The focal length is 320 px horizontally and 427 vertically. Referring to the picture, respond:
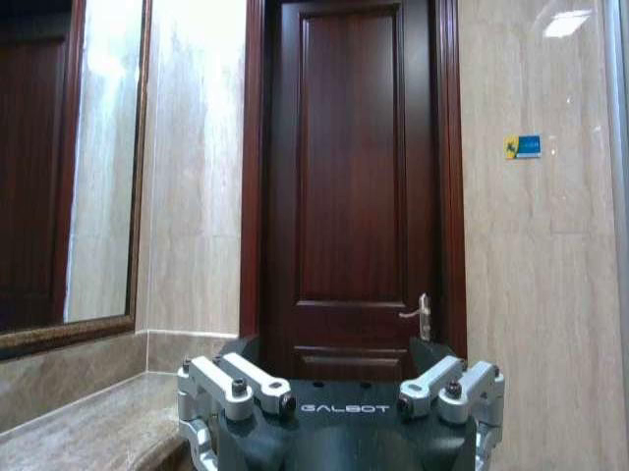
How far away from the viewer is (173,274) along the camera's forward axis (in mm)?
1232

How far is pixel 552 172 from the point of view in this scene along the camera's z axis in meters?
1.123

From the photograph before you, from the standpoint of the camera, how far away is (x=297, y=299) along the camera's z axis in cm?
127.7

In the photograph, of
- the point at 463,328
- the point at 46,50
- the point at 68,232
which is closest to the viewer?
the point at 463,328

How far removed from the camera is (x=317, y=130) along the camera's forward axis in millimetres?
1325

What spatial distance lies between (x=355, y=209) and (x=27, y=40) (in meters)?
1.526

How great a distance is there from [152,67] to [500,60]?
1372mm

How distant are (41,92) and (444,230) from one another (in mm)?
1724

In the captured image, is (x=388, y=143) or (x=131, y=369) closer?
(x=131, y=369)

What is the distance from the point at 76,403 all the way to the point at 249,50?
3.482 feet

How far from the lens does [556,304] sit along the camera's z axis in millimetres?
1084

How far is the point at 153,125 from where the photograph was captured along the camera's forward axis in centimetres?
130.3

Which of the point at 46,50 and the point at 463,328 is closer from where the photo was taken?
the point at 463,328

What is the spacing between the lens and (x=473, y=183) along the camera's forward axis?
114.7 centimetres

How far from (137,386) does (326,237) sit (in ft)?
2.522

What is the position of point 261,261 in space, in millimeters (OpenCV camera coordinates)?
(-227, 65, 1222)

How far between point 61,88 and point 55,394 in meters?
1.046

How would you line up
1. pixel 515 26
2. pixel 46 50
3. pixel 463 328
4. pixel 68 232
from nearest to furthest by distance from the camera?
pixel 463 328 → pixel 515 26 → pixel 68 232 → pixel 46 50

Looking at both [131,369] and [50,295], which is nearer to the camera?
[131,369]

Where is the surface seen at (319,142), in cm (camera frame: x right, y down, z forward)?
(-0.5, -29.9, 132.0)

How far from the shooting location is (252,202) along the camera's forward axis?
1.206 meters

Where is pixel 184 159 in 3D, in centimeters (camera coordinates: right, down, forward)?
(-55.0, -24.0, 127.7)

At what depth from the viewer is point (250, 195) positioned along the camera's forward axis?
120.9 cm
